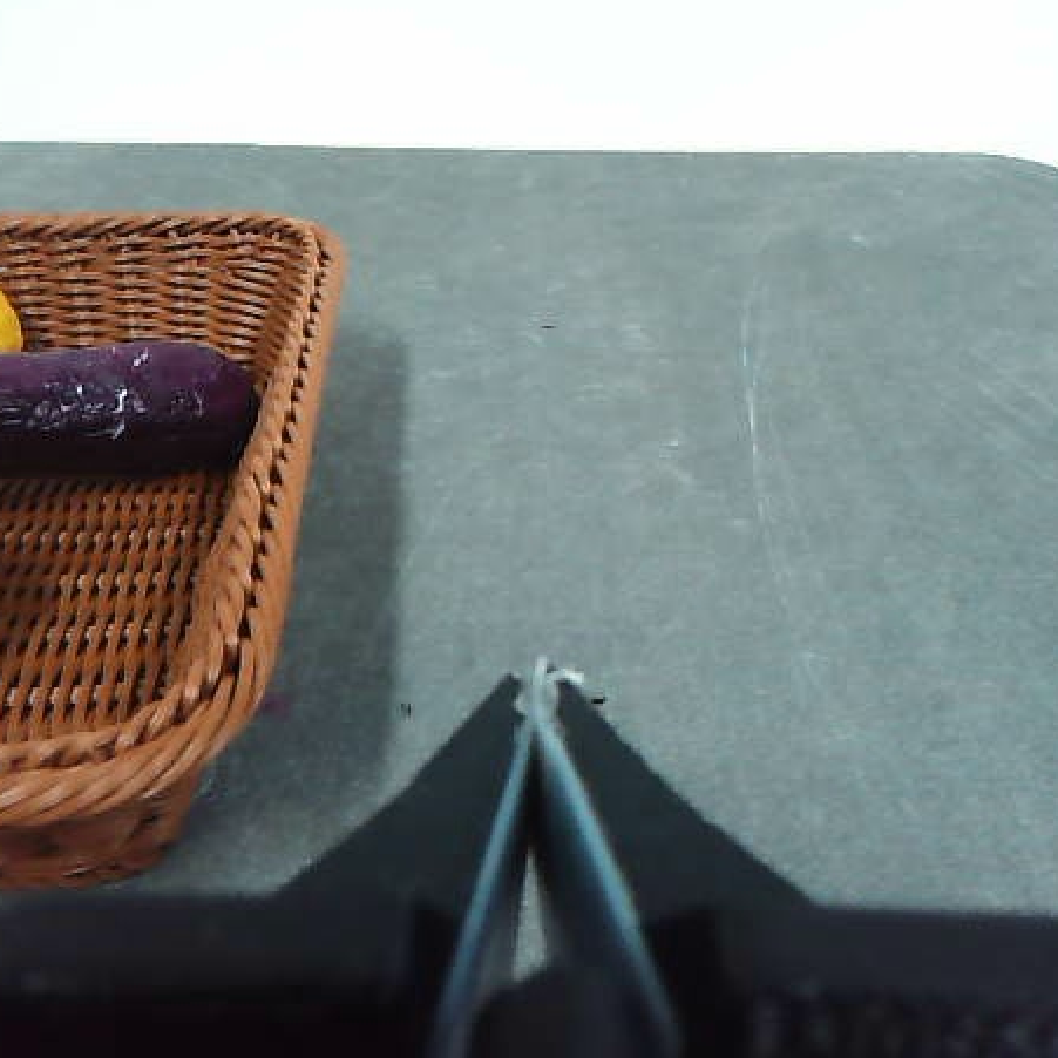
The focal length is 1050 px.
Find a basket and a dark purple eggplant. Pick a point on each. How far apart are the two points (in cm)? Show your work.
Basket: at (36, 756), depth ≈ 19.6 cm
Dark purple eggplant: at (134, 404), depth ≈ 31.8 cm
Gap in the image plane ≈ 8.1 cm
Depth gap = 31.8 − 19.6 = 12.2 cm
Straight-line distance = √(gap in the image plane² + depth gap²) = √(8.1² + 12.2²) = 14.6 cm
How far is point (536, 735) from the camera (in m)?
0.11
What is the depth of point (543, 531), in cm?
35.7
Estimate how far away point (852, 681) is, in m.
0.30
